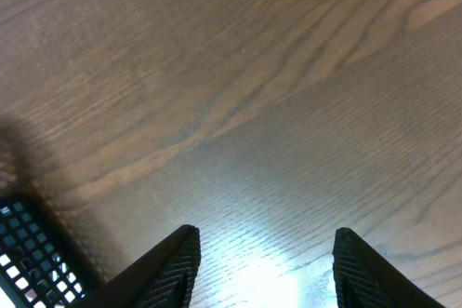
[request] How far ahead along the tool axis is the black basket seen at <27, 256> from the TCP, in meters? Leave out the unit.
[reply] 0.125
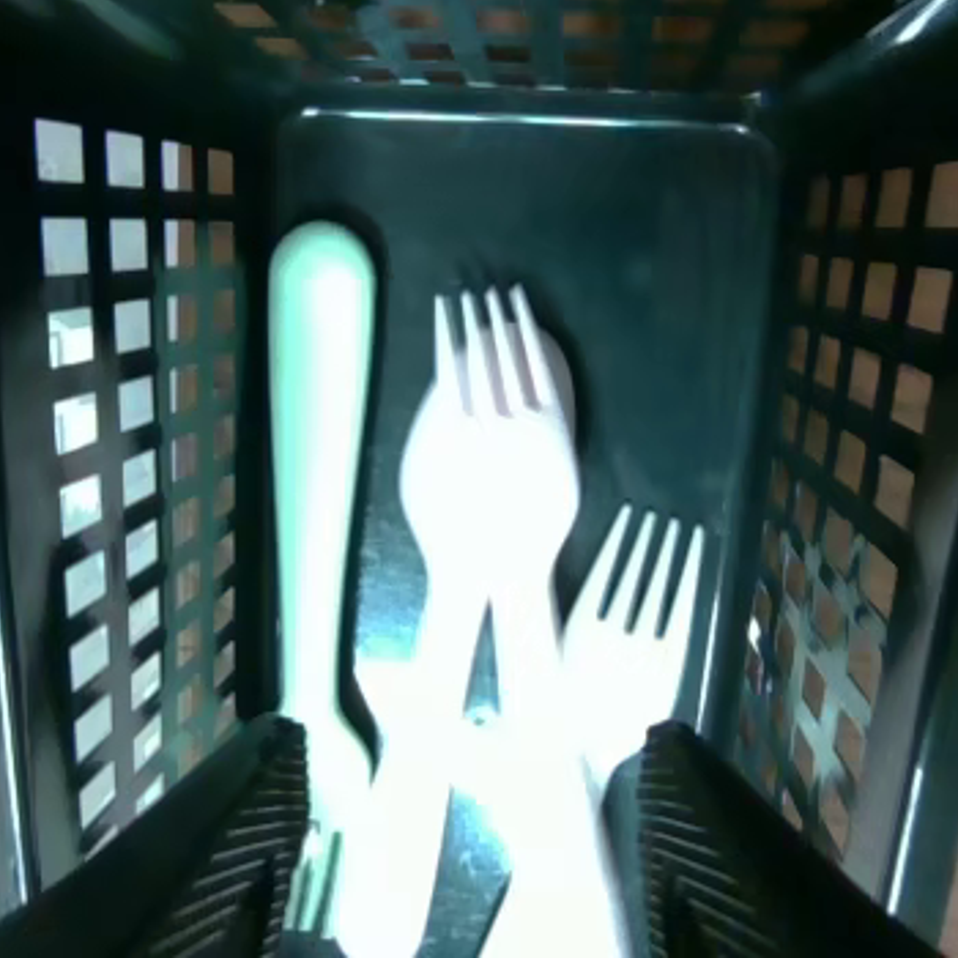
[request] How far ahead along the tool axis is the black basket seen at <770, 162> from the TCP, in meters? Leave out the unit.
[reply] 0.104
